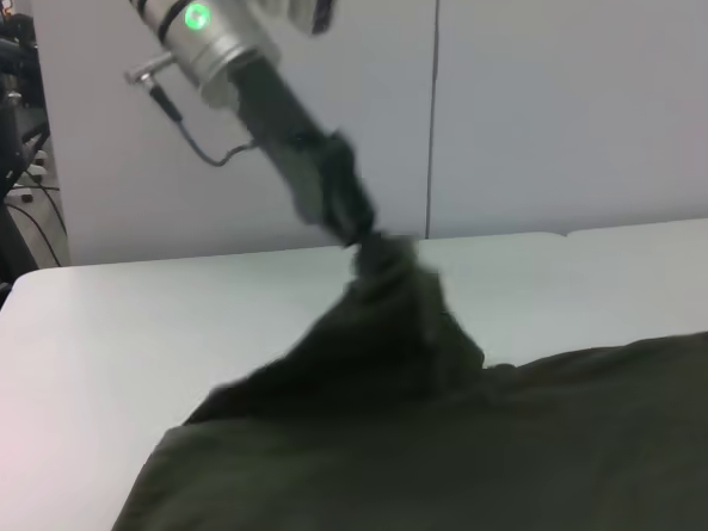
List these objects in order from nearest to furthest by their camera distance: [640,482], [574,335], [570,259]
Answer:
[640,482] < [574,335] < [570,259]

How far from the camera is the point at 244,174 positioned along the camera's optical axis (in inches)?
31.32

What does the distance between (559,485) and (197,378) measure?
0.890 feet

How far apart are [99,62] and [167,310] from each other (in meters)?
0.26

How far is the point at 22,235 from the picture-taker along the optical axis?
1.72 meters

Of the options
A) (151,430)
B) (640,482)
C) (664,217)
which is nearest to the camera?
(640,482)

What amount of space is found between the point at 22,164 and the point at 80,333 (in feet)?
3.07

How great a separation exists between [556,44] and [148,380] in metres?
0.56

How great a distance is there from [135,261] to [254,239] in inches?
5.18

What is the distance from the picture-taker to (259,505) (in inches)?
15.97

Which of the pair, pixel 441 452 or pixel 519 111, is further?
pixel 519 111

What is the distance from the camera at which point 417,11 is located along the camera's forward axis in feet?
2.50

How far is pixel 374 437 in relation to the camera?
0.46 meters

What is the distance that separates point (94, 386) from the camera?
1.759 feet

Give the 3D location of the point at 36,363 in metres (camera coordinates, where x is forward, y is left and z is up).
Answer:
(0.567, 0.245, -0.076)

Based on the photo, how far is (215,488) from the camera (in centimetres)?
42.0

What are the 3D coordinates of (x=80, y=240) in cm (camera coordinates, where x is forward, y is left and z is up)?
(78.6, 29.2, 2.7)

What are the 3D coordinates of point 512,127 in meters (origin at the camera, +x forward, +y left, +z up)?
(0.828, -0.182, 0.158)

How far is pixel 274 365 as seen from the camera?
1.641 feet

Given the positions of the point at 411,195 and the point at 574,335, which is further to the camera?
the point at 411,195

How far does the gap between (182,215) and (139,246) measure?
0.06 metres

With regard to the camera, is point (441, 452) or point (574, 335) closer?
point (441, 452)

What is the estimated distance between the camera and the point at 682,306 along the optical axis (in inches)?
25.81
